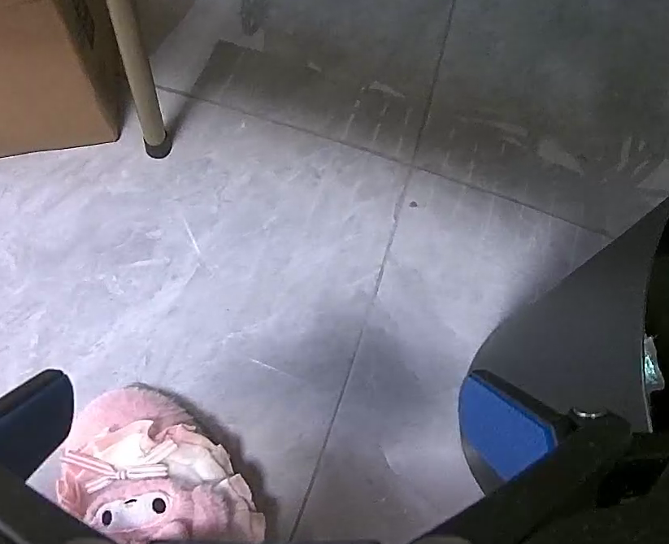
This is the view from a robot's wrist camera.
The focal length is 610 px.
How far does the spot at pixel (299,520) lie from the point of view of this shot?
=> Depth: 45.4 centimetres.
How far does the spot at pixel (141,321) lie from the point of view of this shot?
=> Depth: 48.5 centimetres.
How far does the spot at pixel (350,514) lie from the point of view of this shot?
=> Depth: 46.0 centimetres.
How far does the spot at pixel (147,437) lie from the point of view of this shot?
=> Depth: 40.2 centimetres.
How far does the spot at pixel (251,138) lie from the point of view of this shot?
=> Depth: 54.3 centimetres.
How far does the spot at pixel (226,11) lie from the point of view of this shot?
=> Depth: 58.1 centimetres.
